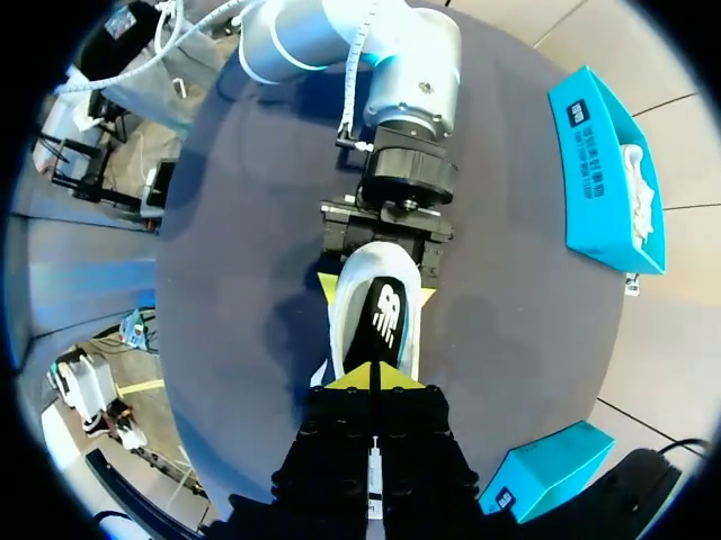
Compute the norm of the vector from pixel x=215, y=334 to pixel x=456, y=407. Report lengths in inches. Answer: 14.0 inches
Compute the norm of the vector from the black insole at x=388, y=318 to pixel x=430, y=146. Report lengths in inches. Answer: 6.6 inches
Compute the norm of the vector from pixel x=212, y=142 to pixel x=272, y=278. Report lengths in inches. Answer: 8.8 inches
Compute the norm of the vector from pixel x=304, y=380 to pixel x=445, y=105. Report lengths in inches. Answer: 13.8 inches
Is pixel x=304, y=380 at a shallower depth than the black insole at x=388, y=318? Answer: no
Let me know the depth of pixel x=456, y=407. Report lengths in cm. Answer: 30.2 centimeters
